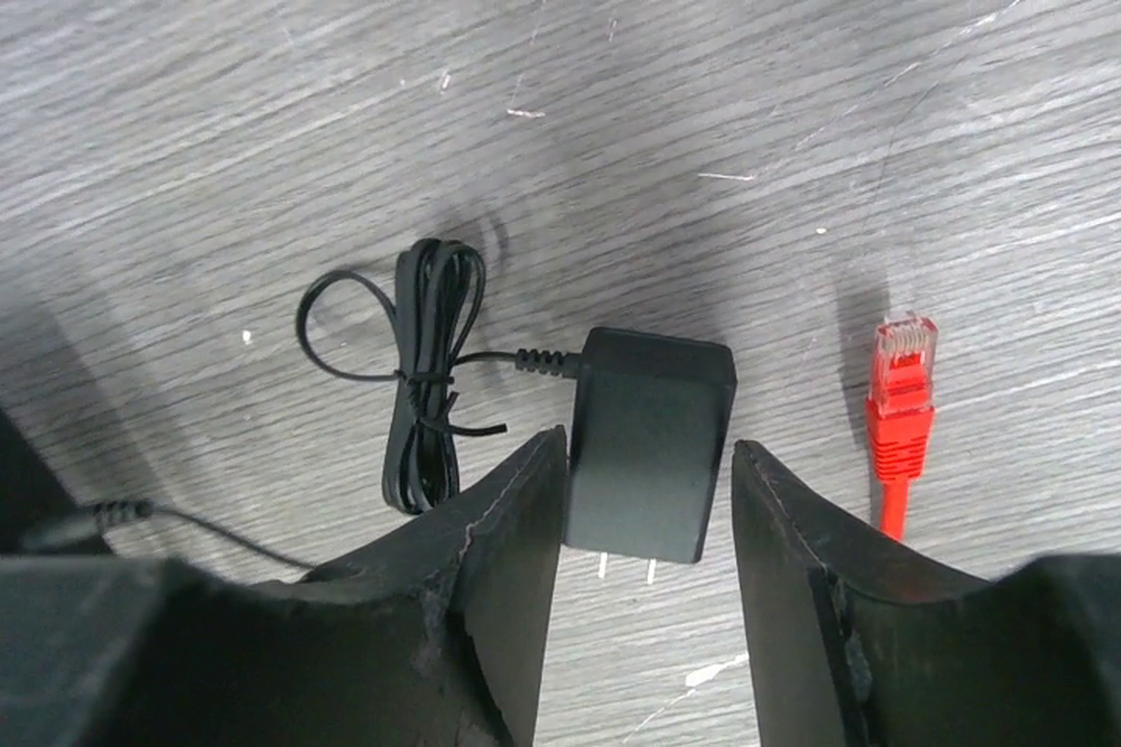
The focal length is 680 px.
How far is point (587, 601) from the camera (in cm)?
20.1
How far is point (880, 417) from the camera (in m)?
0.160
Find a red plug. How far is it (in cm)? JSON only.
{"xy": [902, 411], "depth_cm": 15.9}
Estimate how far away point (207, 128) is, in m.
0.156
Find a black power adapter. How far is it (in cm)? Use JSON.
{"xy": [654, 397], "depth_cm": 14.6}
